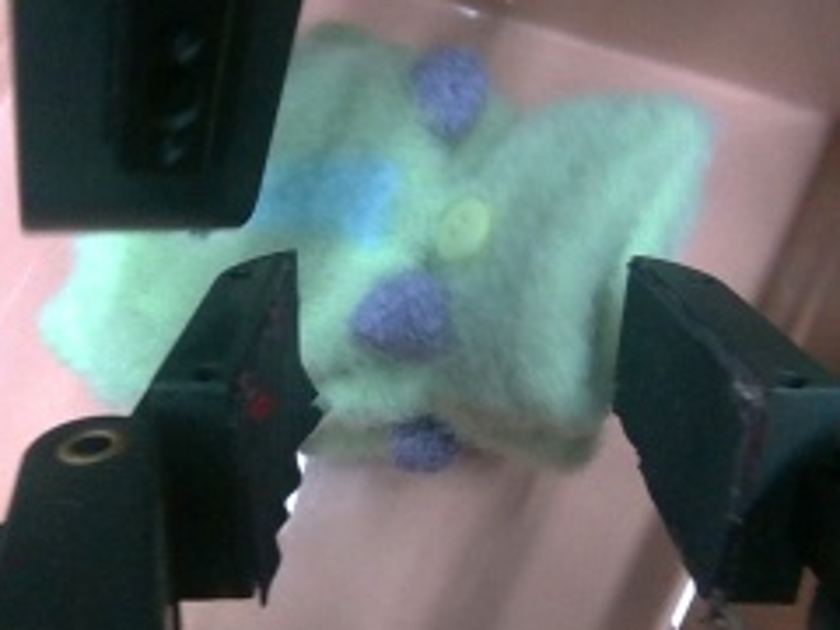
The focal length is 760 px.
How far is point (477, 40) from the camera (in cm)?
18.3
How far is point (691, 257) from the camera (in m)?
0.16
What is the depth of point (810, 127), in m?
0.15
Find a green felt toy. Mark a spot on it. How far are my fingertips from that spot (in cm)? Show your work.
Where the fingertips would meet: pixel (456, 341), depth ≈ 11.4 cm
Green felt toy: pixel (467, 211), depth ≈ 12.7 cm
Ahead = object depth − fingertip depth = 12.7 − 11.4 = 1.3 cm
Right of the fingertips ≈ 0.3 cm
Down from the fingertips ≈ -2.1 cm
Total distance = √(ahead² + right² + down²) = √(1.3² + 0.3² + (-2.1)²) = 2.5 cm
